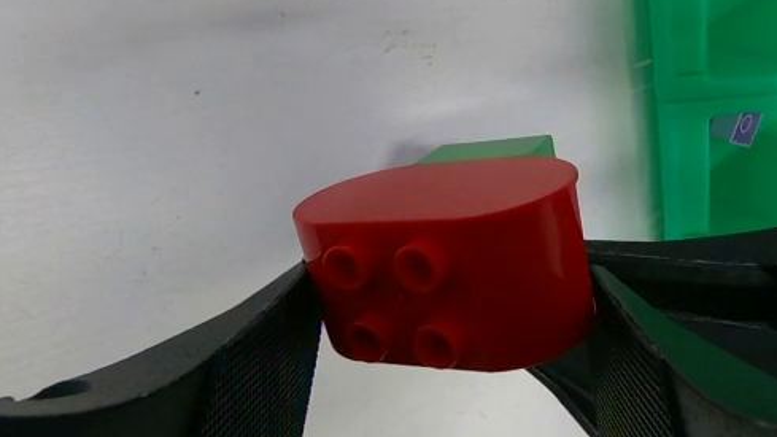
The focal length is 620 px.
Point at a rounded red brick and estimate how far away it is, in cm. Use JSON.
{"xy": [442, 261], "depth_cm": 11.4}
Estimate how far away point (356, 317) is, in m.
0.124
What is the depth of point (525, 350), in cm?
11.8
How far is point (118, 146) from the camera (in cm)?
22.0
